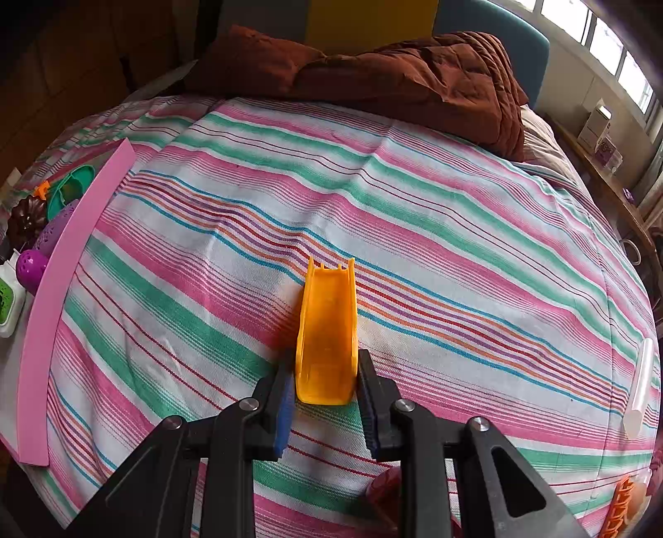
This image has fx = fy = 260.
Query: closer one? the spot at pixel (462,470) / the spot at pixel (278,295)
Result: the spot at pixel (462,470)
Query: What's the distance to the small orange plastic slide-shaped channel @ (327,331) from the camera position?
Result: 0.116 metres
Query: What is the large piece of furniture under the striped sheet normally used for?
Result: It is normally used for sleeping or resting on.
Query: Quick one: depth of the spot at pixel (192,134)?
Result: 0.200 metres
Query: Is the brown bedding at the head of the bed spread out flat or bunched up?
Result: bunched up
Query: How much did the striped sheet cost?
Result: can't tell from the photo
